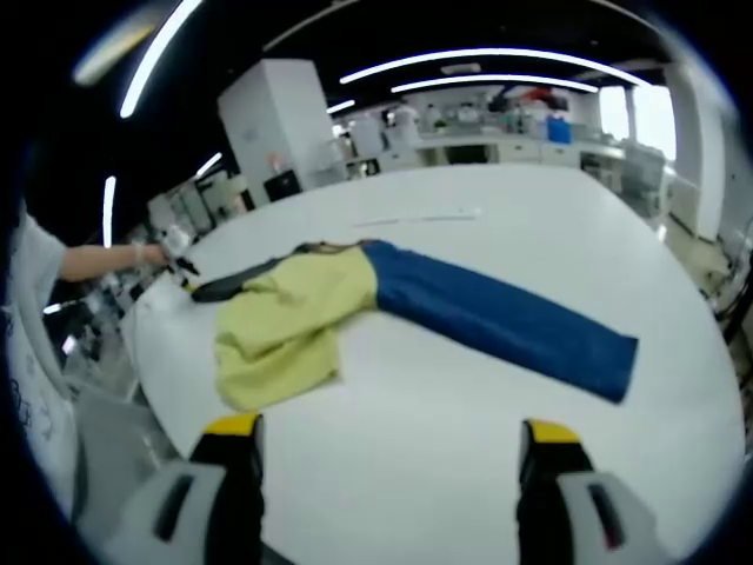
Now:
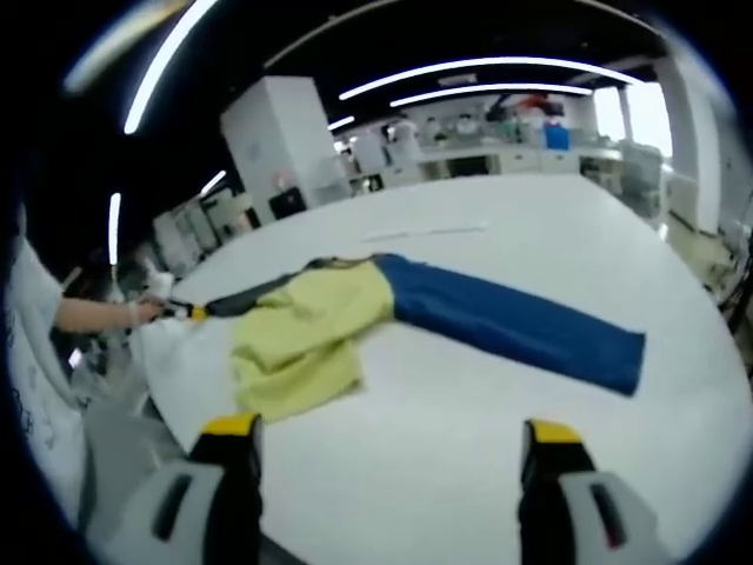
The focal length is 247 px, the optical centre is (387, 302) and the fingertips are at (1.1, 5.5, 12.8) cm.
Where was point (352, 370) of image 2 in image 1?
[330, 361]
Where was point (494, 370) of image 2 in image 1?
[477, 366]
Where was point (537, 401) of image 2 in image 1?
[519, 403]
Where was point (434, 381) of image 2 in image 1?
[412, 376]
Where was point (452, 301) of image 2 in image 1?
[436, 292]
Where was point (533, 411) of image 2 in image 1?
[523, 411]
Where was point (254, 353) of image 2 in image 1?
[236, 340]
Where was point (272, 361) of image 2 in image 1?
[253, 349]
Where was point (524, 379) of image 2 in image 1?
[508, 378]
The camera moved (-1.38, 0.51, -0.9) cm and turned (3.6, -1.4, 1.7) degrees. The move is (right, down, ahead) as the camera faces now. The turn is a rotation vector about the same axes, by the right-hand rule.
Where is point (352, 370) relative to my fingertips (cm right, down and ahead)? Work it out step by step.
In image 1: (330, 361)
Lens distortion: small
Corrected for the turn = (330, 361) rotated by (-3.6, 1.4, -1.7) degrees = (337, 379)
Parallax in x = 337 − 352 = -15 px
Pixels from centre = 337 − 387 = -50 px
Depth = (focal length × move right − pixels from centre × move ahead) / parallax = (247 × (-1.38) − (-50) × (-0.9)) / (-15) = (-340.86 − 45) / (-15) = -385.86 / (-15) = 25.7 cm
Right of the camera ≈ -3.7 cm
Down from the camera ≈ 7.3 cm
From the fingertips = (right, down, depth) − fingertips = (-3.7, 7.3, 25.7) − (1.1, 5.5, 12.8) = (-4.8, 1.8, 12.9) cm
Between the fingers? no
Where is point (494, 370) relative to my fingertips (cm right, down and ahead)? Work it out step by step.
In image 1: (477, 366)
Lens distortion: too large to triangulate
Depth by eye ≈ 20.7 cm
Right of the camera ≈ 9.9 cm
Down from the camera ≈ 6.2 cm
From the fingertips = (right, down, depth) − fingertips = (9.9, 6.2, 20.7) − (1.1, 5.5, 12.8) = (8.8, 0.7, 7.9) cm
Between the fingers? no
